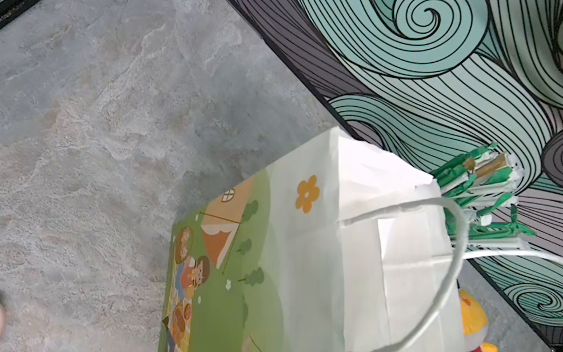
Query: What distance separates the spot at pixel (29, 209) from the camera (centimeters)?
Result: 36.4 cm
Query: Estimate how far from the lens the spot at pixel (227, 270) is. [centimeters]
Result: 33.7 cm
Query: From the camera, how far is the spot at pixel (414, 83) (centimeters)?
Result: 70.7 cm
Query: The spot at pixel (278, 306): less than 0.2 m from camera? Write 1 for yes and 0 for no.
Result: 0
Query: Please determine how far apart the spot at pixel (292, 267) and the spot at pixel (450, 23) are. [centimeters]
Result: 49.8 cm
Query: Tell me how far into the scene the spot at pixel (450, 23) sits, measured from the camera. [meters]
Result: 0.634 m
